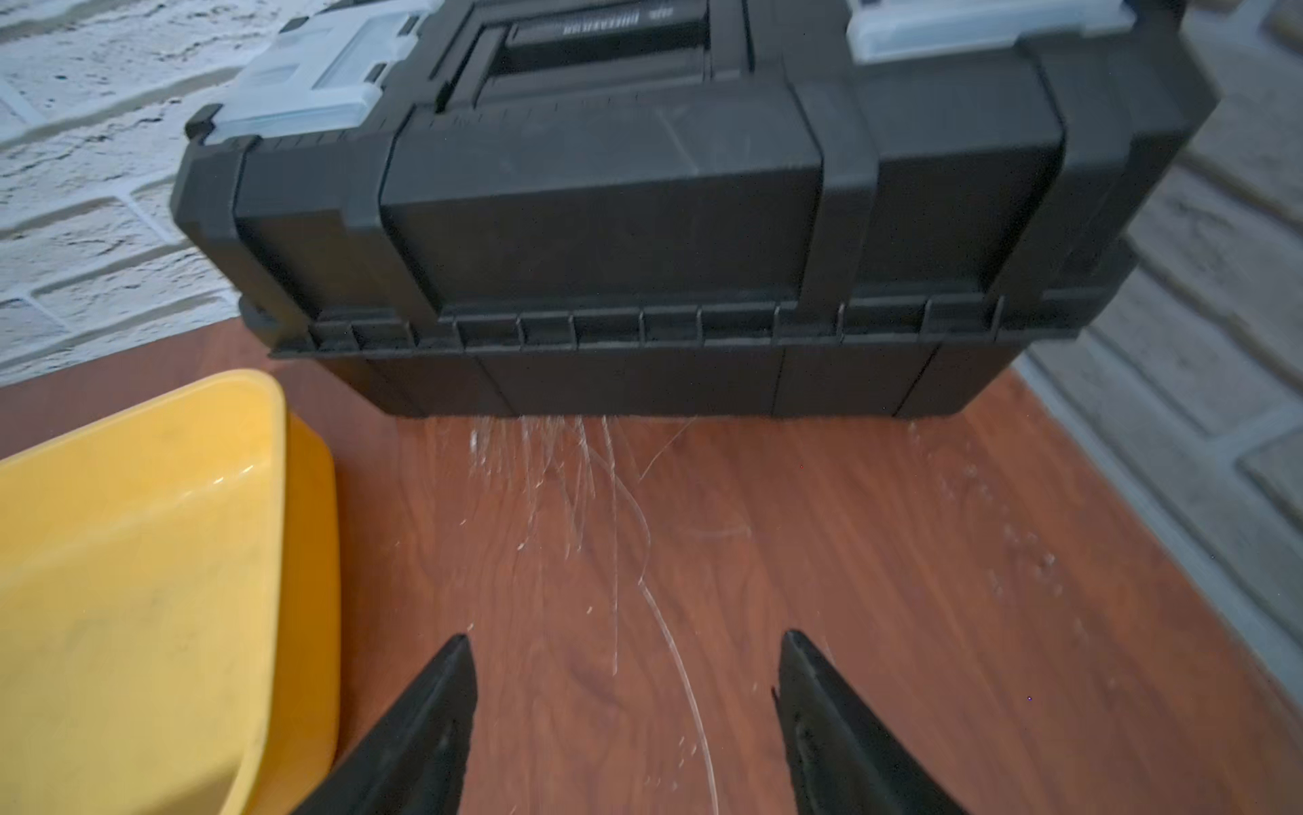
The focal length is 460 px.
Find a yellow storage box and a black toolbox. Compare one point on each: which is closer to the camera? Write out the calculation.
Yellow storage box: pixel (170, 533), depth ≈ 31.0 cm
Black toolbox: pixel (631, 208), depth ≈ 17.0 cm
Comparison: 17.0 < 31.0
Closer to the camera: black toolbox
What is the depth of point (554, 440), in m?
0.303
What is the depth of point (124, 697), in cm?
26.0
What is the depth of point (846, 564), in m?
0.240
